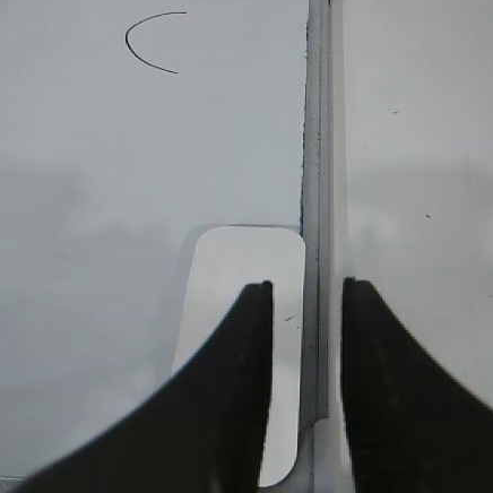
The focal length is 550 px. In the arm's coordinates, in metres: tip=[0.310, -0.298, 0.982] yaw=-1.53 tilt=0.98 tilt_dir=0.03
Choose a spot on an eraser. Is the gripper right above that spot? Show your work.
Eraser: pixel (241, 261)
Spot straight below the gripper: (292, 438)
Error right in the image: about -0.028 m
Error up in the image: about 0.092 m
Image right, in the arm's axes = (cos(yaw), sin(yaw)) = (cos(-1.53), sin(-1.53)) = (0.041, -0.999)
Image up, in the arm's axes = (-sin(yaw), cos(yaw)) = (0.999, 0.041)
Move = error right * image right + error up * image up = -0.028 * (0.041, -0.999) + 0.092 * (0.999, 0.041) = (0.091, 0.032) m
Target = tip + move = (0.310, -0.298) + (0.091, 0.032) = (0.401, -0.266) m
Length of the move = sqrt(0.091^2 + 0.032^2) = 0.096 m
Lined up (within 0.02 m)? 0.096 >= 0.02, so no
